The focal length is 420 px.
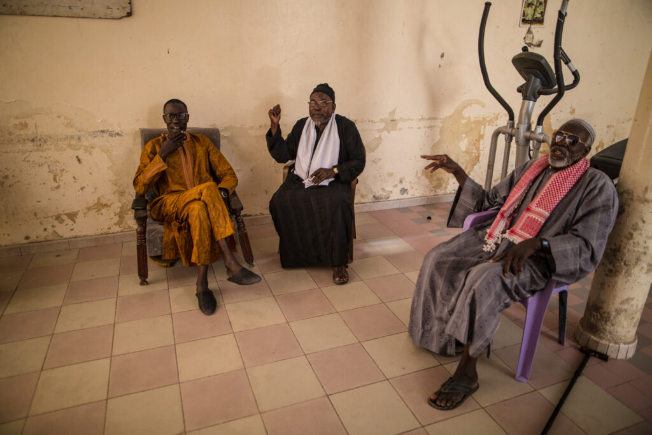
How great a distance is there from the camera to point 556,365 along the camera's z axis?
226 cm

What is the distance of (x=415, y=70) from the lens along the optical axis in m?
4.14

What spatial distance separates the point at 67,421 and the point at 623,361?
2791 mm

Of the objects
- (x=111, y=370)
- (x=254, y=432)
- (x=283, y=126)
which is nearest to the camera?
(x=254, y=432)

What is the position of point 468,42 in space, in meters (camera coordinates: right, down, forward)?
(1.42, -1.75, 4.22)

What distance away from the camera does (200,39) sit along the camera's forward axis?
337cm

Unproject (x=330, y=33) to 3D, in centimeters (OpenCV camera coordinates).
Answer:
(4, -162, 372)

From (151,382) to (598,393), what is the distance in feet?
7.21

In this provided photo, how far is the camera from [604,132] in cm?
516

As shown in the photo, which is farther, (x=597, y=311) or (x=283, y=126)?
(x=283, y=126)

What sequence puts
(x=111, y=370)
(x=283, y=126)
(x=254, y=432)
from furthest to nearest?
(x=283, y=126)
(x=111, y=370)
(x=254, y=432)

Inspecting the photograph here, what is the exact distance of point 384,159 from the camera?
14.3 feet

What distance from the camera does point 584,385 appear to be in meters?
2.12

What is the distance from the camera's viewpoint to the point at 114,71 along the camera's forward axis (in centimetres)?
324

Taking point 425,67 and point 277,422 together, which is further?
point 425,67

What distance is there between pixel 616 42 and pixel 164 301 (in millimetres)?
5352

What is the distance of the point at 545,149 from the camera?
4.97 m

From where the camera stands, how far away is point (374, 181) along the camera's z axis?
4.41 m

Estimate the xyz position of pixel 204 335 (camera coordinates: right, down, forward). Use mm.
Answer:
(-712, 692, 2469)

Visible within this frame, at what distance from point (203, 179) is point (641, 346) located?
3.00m

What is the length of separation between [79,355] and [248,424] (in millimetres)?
1086

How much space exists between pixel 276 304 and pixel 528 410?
155cm

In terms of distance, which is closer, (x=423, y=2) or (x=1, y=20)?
(x=1, y=20)
